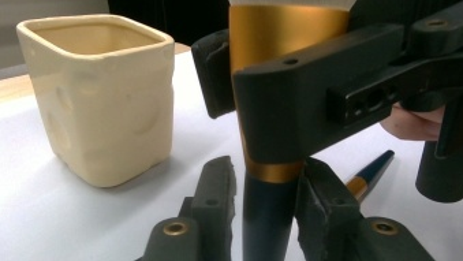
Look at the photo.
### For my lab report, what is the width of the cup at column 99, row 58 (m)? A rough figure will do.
I'd say 0.09 meters.

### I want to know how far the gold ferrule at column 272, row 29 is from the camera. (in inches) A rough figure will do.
That's 3 inches.

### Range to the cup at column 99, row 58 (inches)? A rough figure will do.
7 inches.

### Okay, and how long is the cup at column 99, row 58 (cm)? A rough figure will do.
About 13 centimeters.

